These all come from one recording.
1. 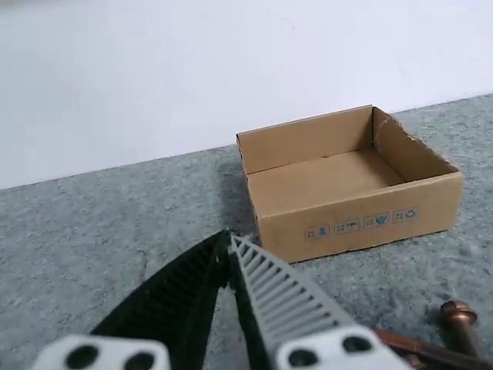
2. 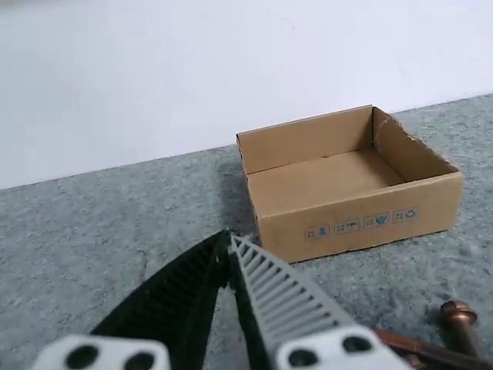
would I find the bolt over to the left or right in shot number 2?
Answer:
right
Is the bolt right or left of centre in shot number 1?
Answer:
right
